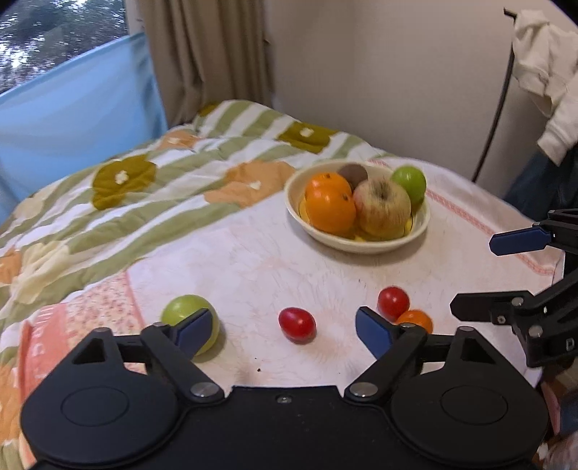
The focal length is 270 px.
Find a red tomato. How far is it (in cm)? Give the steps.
Location: (296, 322)
Opposite edges: (292, 307), (303, 341)
Apparent size = sqrt((303 - 292)**2 + (341 - 307)**2) = 36 px
Physical size ~ 3.2 cm
Distance from the camera = focal length * physical size / apparent size = 270 * 3.2 / 36 = 24.0 cm
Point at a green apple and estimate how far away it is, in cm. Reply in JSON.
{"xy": [408, 176], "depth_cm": 31.8}
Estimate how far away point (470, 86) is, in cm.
61.3
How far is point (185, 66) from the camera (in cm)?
91.7
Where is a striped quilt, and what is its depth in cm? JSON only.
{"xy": [87, 226], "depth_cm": 64.9}
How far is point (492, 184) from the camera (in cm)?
73.7
